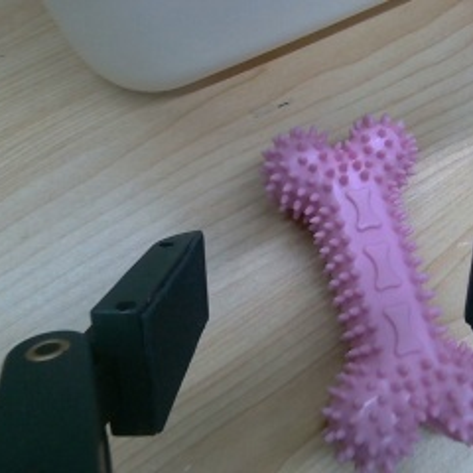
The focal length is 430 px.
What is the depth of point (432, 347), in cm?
13.0
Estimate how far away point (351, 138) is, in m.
0.158
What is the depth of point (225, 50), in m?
0.169
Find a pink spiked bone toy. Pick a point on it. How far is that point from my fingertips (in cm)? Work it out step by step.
Where the fingertips would meet: pixel (334, 265), depth ≈ 11.4 cm
Pink spiked bone toy: pixel (418, 379), depth ≈ 12.7 cm
Forward = object depth − fingertip depth = 12.7 − 11.4 = 1.3 cm
Right of the fingertips ≈ 2.6 cm
Down from the fingertips ≈ 3.5 cm
Total distance = √(forward² + right² + down²) = √(1.3² + 2.6² + 3.5²) = 4.5 cm
